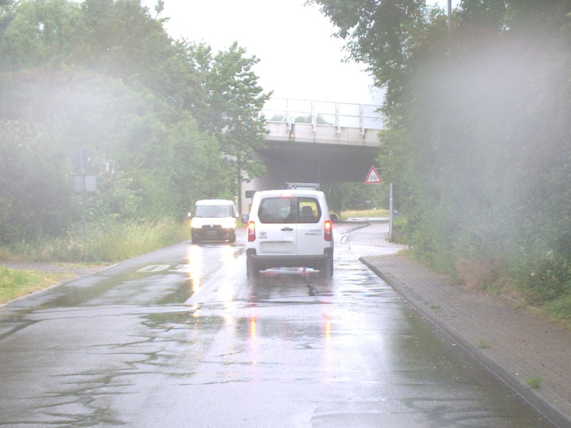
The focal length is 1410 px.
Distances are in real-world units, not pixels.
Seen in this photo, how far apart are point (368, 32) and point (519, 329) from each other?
795 centimetres

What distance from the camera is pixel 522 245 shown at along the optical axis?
66.1ft

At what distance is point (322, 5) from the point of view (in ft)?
74.5

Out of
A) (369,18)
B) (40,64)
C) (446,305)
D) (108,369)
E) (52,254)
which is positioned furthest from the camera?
(40,64)

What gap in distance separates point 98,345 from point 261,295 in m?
12.7

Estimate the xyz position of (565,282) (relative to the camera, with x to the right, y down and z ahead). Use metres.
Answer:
(3.33, 0.81, 16.69)

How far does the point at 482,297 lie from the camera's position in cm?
2067

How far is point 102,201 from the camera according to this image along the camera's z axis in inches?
1773

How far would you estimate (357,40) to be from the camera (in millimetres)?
22907

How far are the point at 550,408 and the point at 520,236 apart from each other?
10.4m

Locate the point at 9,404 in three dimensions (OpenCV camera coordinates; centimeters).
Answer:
(-221, 151, 1131)

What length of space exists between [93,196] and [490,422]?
36.0m

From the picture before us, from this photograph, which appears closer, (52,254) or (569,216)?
(569,216)

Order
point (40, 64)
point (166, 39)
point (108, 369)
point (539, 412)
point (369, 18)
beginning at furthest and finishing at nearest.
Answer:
point (166, 39) > point (40, 64) > point (369, 18) > point (108, 369) > point (539, 412)

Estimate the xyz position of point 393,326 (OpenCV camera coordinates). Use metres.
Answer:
(4.49, 4.63, 58.38)

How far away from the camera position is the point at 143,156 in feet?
174

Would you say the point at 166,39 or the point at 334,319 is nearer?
the point at 334,319

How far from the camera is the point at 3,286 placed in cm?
2502

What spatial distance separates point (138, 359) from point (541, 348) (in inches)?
157

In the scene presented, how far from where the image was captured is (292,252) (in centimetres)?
2795

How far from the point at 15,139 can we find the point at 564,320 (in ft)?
81.7

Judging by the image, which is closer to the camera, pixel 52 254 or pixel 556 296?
pixel 556 296

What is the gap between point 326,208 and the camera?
28115mm
